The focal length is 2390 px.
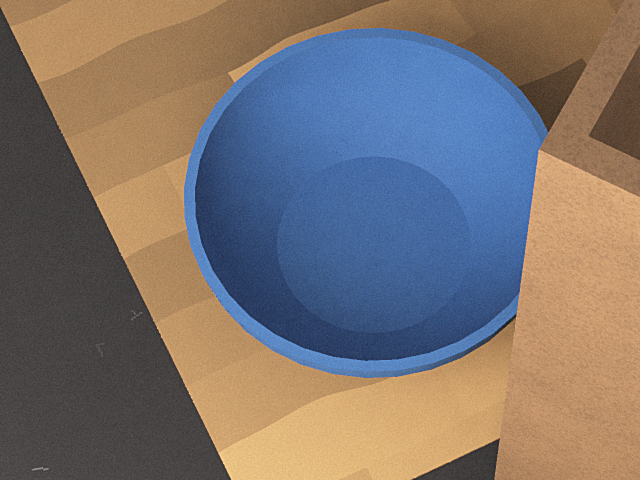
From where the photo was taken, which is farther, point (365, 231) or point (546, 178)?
point (365, 231)

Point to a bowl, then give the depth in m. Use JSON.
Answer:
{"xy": [366, 201], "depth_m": 0.682}

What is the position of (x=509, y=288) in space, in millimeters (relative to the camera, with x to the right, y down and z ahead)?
(52, 13, 654)

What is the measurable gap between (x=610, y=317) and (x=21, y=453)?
0.220 meters

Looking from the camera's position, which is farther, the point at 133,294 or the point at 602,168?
the point at 133,294

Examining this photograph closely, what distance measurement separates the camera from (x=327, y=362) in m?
0.627

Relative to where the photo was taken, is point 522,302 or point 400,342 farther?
point 400,342

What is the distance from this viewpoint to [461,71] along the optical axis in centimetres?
66.8

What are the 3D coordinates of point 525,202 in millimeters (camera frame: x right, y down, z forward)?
(57, -10, 664)

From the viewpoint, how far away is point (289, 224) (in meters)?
0.679

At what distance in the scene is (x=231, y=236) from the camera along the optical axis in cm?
66.7

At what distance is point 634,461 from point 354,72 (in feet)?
0.550

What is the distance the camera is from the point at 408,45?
668mm

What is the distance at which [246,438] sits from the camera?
65.7 centimetres

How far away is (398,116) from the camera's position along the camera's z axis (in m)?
0.684

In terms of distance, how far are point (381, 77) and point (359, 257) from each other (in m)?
0.052

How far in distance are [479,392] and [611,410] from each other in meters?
0.125

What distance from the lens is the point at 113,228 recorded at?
0.684 m
